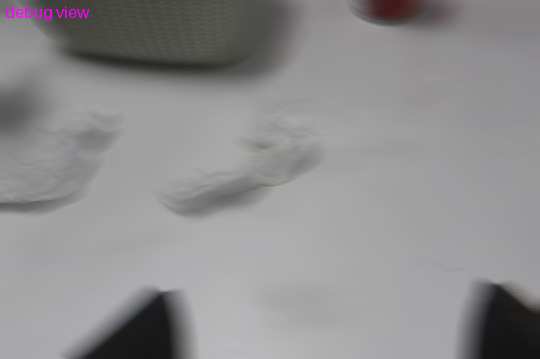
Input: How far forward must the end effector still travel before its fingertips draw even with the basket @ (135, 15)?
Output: I'd say 40.3 centimetres.
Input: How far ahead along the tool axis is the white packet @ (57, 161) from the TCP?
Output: The white packet @ (57, 161): 30.3 centimetres.
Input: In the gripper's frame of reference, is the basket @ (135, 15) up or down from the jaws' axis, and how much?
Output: I'd say 2.6 centimetres up.
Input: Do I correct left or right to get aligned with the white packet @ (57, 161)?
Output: For the white packet @ (57, 161), it's left.
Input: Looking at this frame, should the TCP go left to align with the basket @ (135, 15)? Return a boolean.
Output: True
